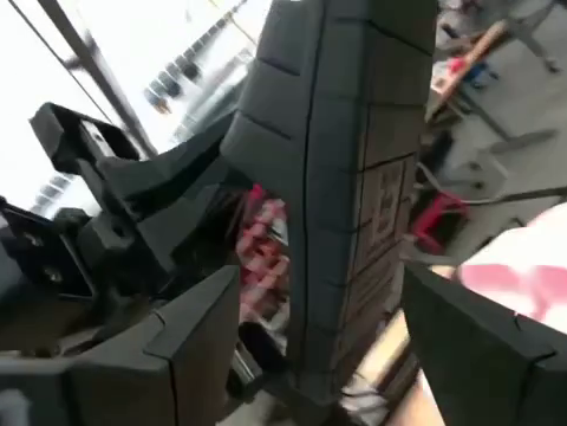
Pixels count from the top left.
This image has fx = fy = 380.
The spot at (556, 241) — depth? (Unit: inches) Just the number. 13.4
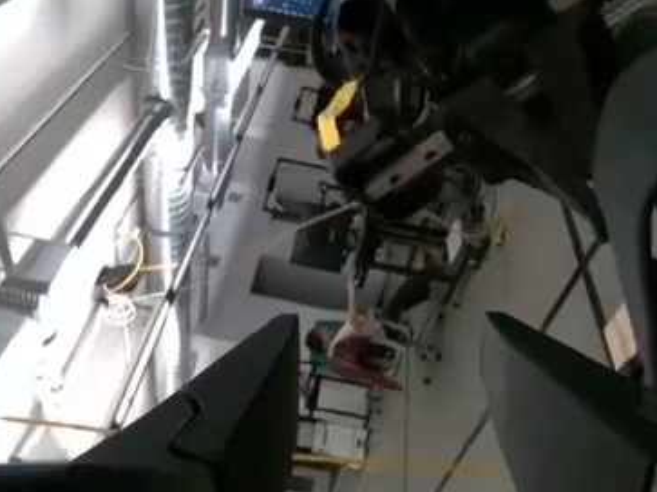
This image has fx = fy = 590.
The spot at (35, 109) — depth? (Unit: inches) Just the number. 133.4
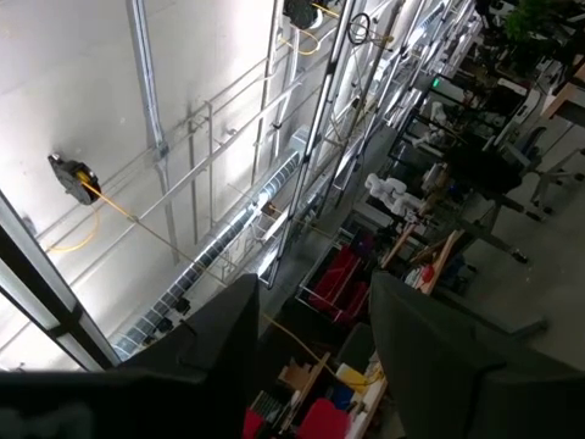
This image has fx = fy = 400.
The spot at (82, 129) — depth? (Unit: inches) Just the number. 96.5
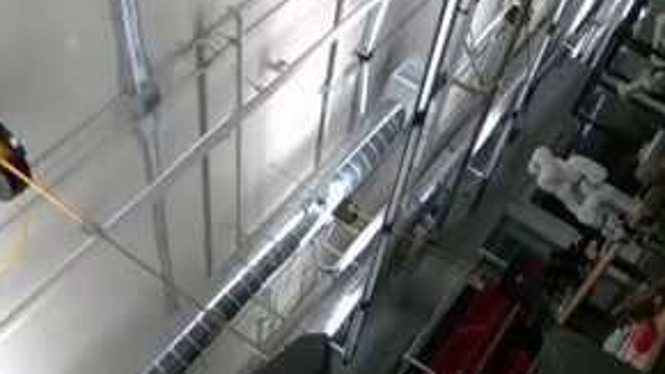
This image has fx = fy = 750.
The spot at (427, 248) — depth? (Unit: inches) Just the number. 209.2
